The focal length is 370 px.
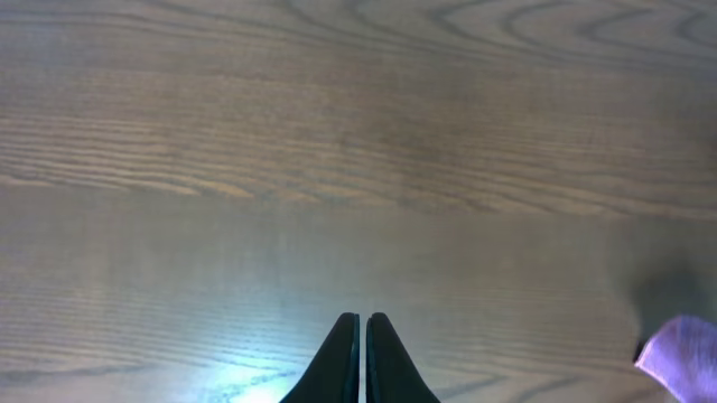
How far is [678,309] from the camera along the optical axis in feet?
1.350

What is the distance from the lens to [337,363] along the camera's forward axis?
2.59 inches

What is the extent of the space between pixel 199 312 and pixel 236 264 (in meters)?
0.062

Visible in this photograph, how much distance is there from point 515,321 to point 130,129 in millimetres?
484

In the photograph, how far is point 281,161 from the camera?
0.416 metres

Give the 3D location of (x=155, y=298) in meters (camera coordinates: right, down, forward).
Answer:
(-0.218, 0.102, 0.382)

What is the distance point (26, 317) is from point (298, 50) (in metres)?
0.411

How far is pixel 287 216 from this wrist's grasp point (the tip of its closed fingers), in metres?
0.321

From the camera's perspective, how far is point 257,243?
0.398 metres

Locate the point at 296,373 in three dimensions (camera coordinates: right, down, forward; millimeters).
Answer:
(-68, 178, 377)

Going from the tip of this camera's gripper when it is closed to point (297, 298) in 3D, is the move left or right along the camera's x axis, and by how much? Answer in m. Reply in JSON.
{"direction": "left", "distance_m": 0.068}

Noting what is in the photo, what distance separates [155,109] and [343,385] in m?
0.449

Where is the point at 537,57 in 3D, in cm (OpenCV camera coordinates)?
(22.2, -18.3, 45.8)

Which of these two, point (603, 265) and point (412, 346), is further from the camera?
point (603, 265)

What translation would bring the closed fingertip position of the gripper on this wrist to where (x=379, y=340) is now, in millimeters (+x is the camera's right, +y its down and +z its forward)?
(5, -5, -20)

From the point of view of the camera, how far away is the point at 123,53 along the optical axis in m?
0.427

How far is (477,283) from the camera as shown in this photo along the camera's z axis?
404 mm

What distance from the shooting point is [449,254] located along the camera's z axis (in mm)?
408

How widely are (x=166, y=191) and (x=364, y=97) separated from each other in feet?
0.820

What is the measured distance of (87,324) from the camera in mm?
374

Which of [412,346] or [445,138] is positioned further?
[445,138]

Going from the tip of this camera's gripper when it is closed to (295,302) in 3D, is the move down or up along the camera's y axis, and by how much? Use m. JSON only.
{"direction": "down", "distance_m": 0.074}

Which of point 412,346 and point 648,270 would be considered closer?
point 412,346

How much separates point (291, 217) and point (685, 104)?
0.511 m

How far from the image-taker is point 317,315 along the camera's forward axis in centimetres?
38.9
